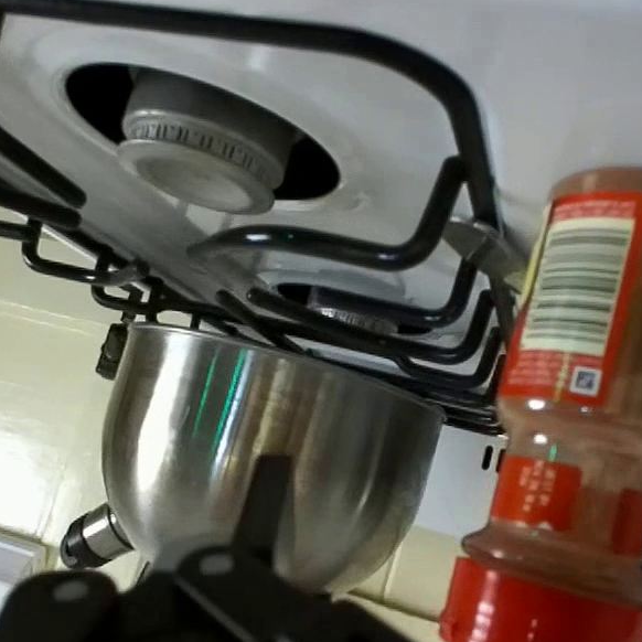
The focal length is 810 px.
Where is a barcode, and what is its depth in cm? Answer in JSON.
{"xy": [586, 241], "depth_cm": 18.0}
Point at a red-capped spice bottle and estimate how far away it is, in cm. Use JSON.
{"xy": [630, 263], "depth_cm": 17.5}
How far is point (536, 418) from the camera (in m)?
0.180
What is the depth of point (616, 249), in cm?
17.6
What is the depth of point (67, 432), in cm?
99.6
